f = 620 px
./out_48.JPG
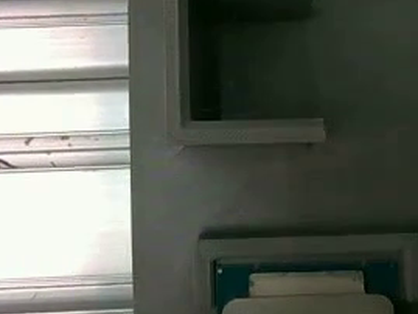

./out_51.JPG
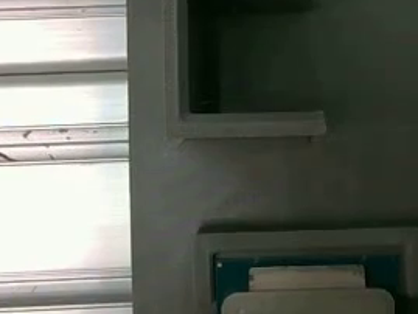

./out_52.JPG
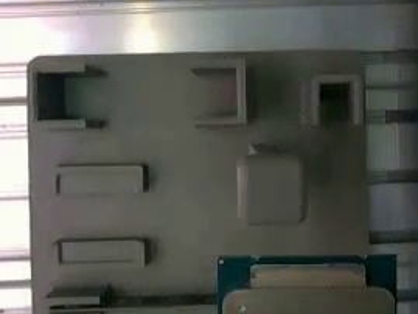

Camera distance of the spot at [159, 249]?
Around 406 millimeters.

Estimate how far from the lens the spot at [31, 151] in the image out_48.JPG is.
Around 178 millimeters.

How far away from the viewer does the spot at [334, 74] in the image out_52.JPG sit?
Around 392 millimeters.

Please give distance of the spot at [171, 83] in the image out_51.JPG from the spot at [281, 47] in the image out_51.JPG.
Around 48 millimeters.

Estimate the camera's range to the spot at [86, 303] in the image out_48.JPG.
Around 178 millimeters.

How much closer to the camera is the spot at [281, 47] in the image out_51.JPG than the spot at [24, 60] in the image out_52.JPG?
247 millimeters.

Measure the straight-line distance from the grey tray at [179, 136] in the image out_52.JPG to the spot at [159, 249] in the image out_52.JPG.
Around 74 millimeters.

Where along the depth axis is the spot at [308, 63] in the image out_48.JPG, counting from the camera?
Around 164 millimeters.

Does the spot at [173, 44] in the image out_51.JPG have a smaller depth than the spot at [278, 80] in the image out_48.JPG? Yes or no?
Yes.

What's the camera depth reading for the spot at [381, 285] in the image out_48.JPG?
Around 154 millimeters.

